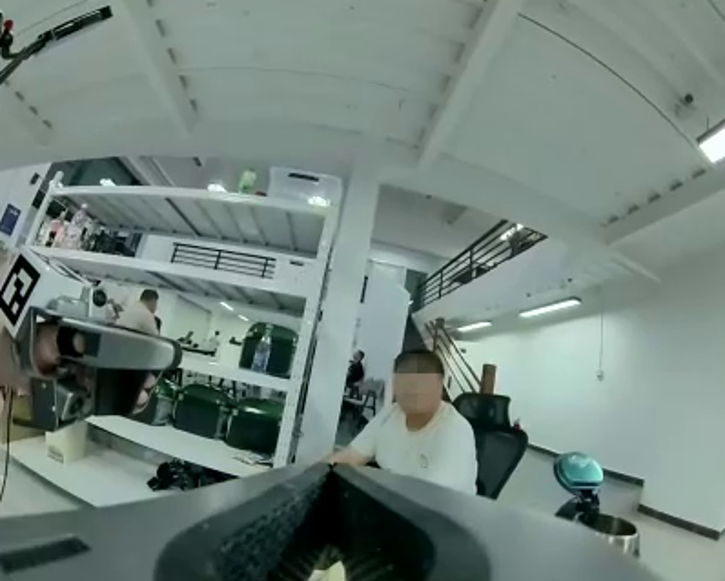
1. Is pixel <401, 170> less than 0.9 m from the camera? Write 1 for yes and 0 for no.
0
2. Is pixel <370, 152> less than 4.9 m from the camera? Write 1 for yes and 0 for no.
1
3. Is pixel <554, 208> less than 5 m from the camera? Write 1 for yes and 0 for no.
1
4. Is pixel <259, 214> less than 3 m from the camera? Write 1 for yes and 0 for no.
1
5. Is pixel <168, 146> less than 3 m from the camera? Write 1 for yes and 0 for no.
1
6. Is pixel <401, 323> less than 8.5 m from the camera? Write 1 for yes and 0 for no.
1
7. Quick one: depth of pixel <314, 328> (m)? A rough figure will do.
1.7 m
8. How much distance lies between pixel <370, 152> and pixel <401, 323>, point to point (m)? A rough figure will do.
2.4 m
